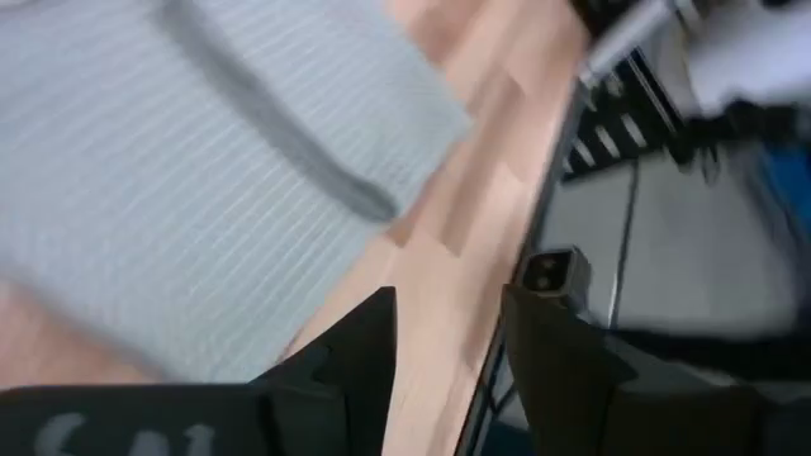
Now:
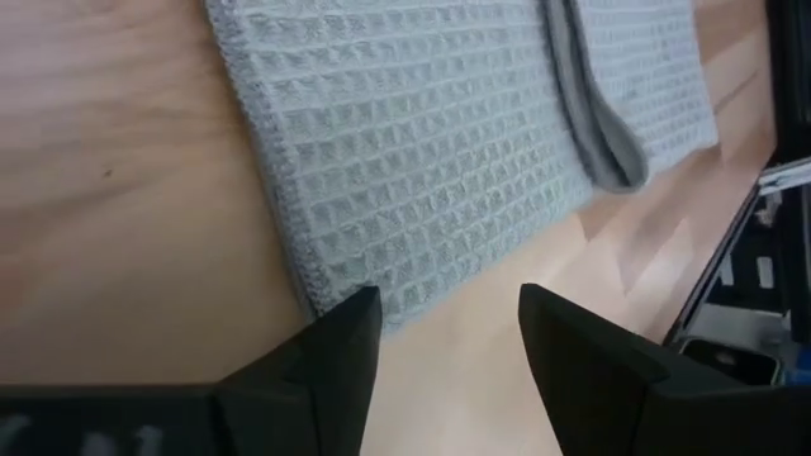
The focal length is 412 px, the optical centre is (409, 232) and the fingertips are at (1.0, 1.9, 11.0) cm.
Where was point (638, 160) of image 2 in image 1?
[391, 197]
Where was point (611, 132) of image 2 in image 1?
[366, 186]
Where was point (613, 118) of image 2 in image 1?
[358, 178]
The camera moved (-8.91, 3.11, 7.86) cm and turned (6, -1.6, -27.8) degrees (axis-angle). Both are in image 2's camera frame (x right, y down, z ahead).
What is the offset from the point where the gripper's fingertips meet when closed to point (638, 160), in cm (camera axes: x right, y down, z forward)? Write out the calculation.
Same point in image 1: (391, 197)
Lens distortion: small
Without the rotation = (391, 197) rotated by (-6, 1.6, 27.8) degrees = (410, 237)
Parallax in x = 410 - 638 = -228 px
Pixels from centre = 410 - 409 = 1 px
Depth = (focal length * move right - pixels from centre * move ahead) / parallax = (412 * (-8.91) - 1 * 7.86) / (-228) = (-3670.92 - 7.86) / (-228) = -3678.78 / (-228) = 16.1 cm
Right of the camera = (x - centre x) * depth / focal length = (638 - 409) * 16.1 / 412 = 8.9 cm
Down from the camera = (y - centre y) * depth / focal length = (160 - 232) * 16.1 / 412 = -2.8 cm
Offset = (right, down, depth) - fingertips = (8.9, -2.8, 16.1) - (1.0, 1.9, 11.0) = (7.9, -4.7, 5.1) cm
Would the fingertips close on that exact spot? no
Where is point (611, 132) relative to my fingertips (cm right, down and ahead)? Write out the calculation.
Same point in image 1: (366, 186)
Lens distortion: small
Without the rotation = (366, 186) rotated by (-6, 1.6, 27.8) degrees = (393, 216)
Parallax in x = 393 - 611 = -218 px
Pixels from centre = 393 - 409 = -16 px
Depth = (focal length * move right - pixels from centre * move ahead) / parallax = (412 * (-8.91) - (-16) * 7.86) / (-218) = (-3670.92 - (-125.76)) / (-218) = -3545.16 / (-218) = 16.3 cm
Right of the camera = (x - centre x) * depth / focal length = (611 - 409) * 16.3 / 412 = 8.0 cm
Down from the camera = (y - centre y) * depth / focal length = (132 - 232) * 16.3 / 412 = -4.0 cm
Offset = (right, down, depth) - fingertips = (8.0, -4.0, 16.3) - (1.0, 1.9, 11.0) = (7.0, -5.9, 5.3) cm
Would the fingertips close on that exact spot? no
